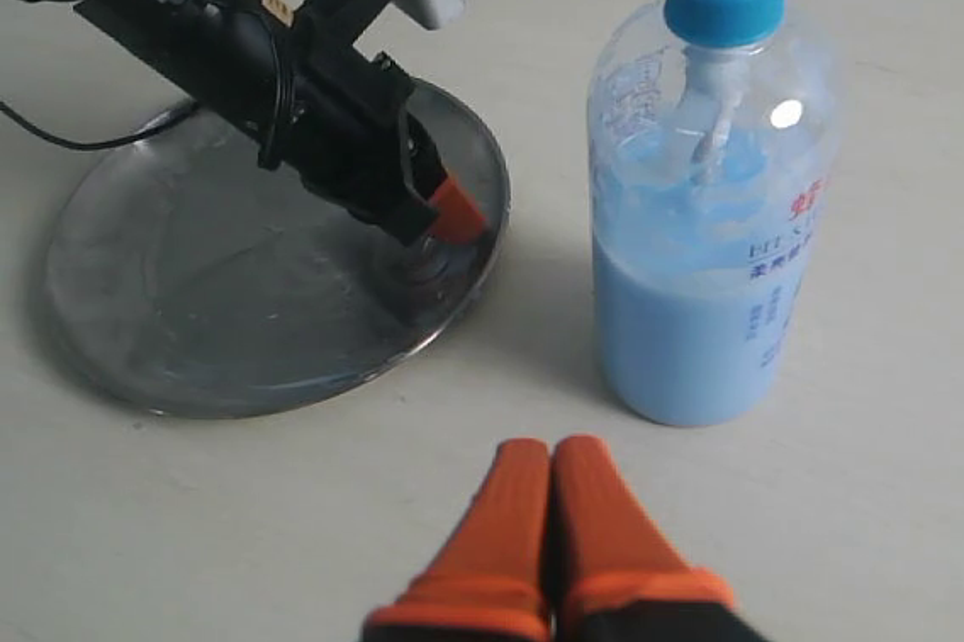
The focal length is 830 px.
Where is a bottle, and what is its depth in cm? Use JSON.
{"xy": [713, 235], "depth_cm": 28.1}
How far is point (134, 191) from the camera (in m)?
0.50
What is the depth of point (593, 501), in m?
0.10
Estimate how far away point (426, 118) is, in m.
0.52
